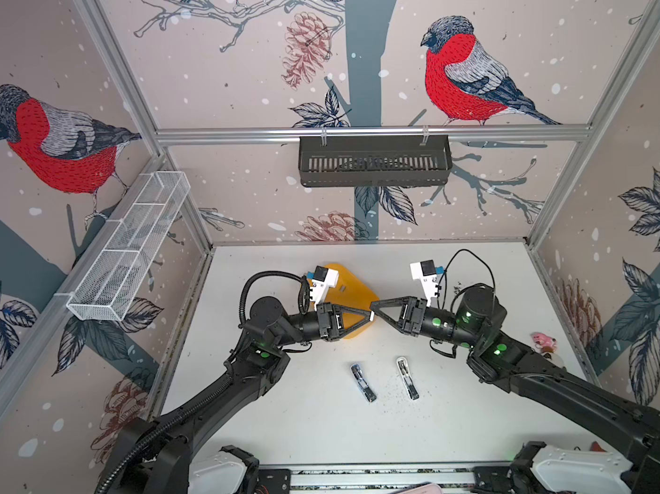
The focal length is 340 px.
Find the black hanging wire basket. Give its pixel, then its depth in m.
(345, 161), 1.081 m
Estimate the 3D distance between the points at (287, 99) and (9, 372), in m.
0.803
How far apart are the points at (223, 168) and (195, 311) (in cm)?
45.1
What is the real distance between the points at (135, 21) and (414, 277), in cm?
83.6
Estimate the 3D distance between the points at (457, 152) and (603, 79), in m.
0.377
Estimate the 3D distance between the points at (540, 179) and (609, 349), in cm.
53.2
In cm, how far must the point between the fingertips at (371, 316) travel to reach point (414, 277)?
11.3
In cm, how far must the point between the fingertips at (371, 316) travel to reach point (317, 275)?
13.3
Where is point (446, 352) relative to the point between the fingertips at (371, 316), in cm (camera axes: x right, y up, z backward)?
13.6, -6.2, 3.9
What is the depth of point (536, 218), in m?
1.200
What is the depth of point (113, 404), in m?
0.809
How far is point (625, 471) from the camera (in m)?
0.483
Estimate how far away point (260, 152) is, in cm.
101.5
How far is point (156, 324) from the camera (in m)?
0.995
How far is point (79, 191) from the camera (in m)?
0.725
